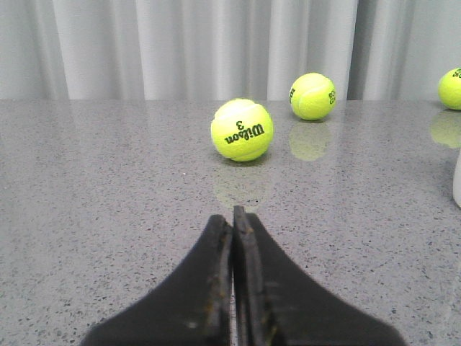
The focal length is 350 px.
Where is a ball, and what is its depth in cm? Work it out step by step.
Position in the image: (242, 126)
Endpoints: (215, 117), (269, 144)
Size in the image = √((269 − 215)² + (144 − 117)²) = 60 px
Real size ≈ 6.3 cm
Distance from the camera = focal length × real size ÷ size in the image = 350 × 6.3 ÷ 60 = 36.8 cm
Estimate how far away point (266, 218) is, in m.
0.282
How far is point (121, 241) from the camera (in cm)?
25.8
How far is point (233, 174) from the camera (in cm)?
35.9
